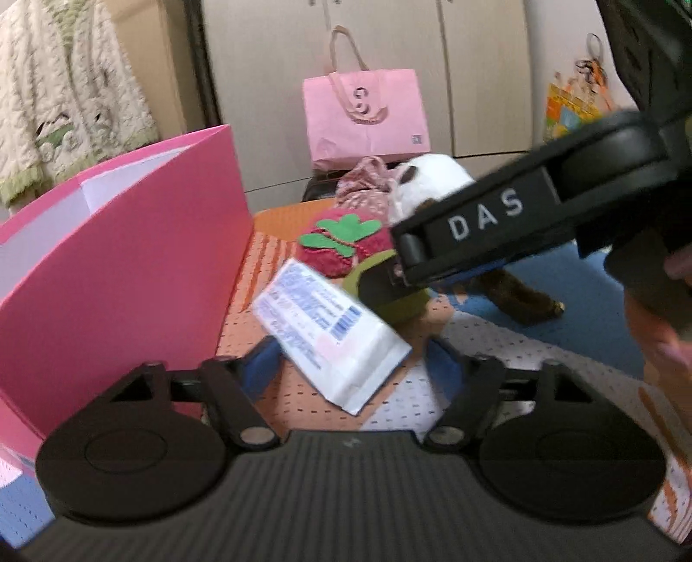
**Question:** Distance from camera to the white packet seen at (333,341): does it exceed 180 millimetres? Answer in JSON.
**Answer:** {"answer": false}

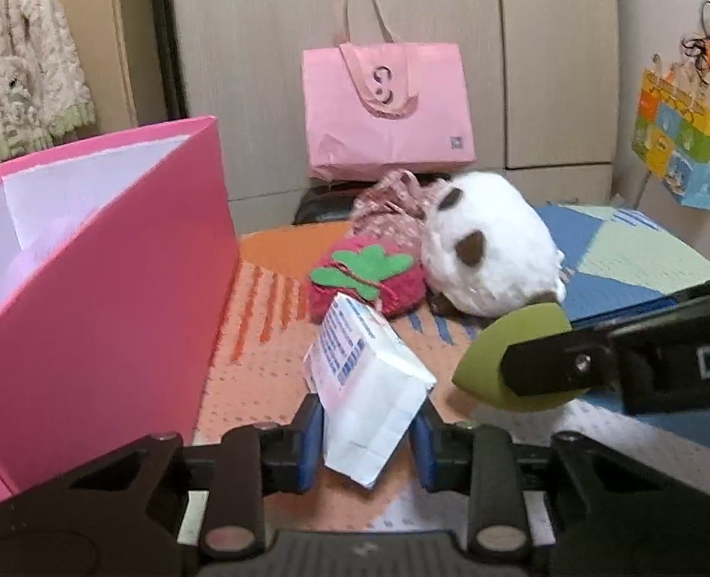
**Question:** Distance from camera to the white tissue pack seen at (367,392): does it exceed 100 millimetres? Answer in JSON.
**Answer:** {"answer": true}

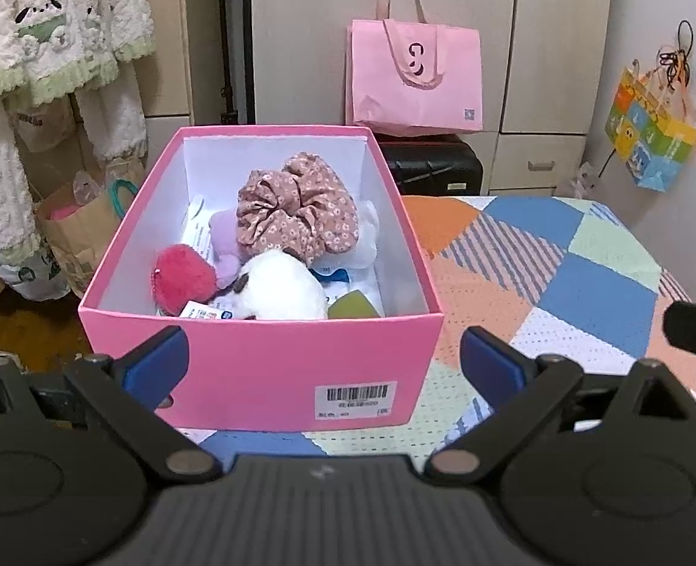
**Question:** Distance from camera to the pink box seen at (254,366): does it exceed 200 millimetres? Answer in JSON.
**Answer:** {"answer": true}

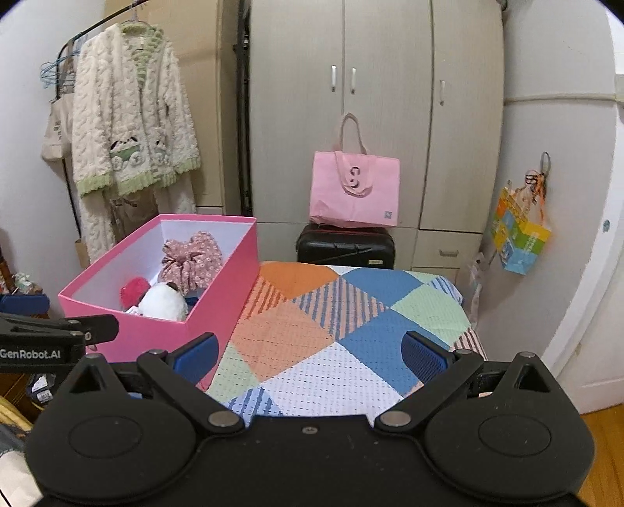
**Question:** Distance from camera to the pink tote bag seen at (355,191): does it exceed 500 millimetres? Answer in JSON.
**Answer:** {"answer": true}

